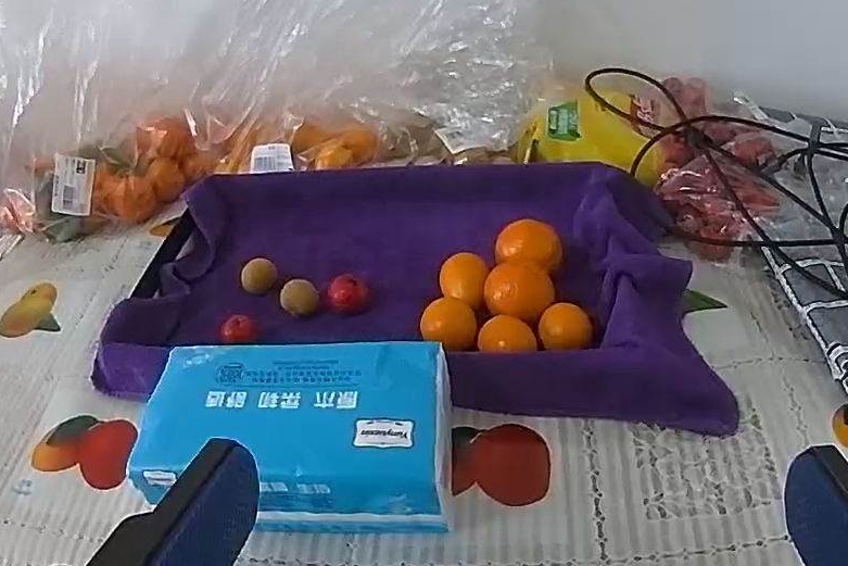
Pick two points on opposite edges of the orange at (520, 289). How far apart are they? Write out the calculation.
Actual size ~ 4.4 cm
Endpoints: (484, 281), (554, 298)
Apparent size = sqrt((554 - 484)**2 + (298 - 281)**2) = 72 px
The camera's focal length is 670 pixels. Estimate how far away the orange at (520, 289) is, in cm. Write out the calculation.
Distance = focal length * actual size / apparent size = 670 * 4.4 / 72 = 40.9 cm
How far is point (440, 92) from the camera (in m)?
0.53
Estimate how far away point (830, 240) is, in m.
0.43
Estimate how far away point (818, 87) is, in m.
0.62
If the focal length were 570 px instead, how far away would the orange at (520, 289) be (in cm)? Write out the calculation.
Distance = focal length * actual size / apparent size = 570 * 4.4 / 72 = 34.8 cm
